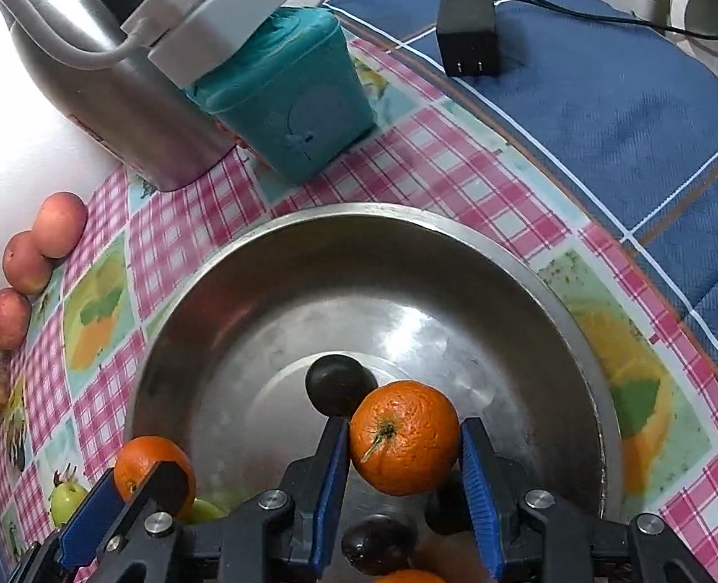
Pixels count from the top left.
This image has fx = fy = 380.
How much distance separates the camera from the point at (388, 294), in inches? About 7.0 in
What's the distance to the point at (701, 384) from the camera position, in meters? About 0.111 m
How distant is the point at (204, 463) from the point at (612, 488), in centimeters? About 19.8 cm
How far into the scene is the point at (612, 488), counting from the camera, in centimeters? About 9.1 cm
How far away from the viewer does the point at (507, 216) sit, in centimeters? About 17.4 cm
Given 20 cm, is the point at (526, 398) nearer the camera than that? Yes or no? Yes
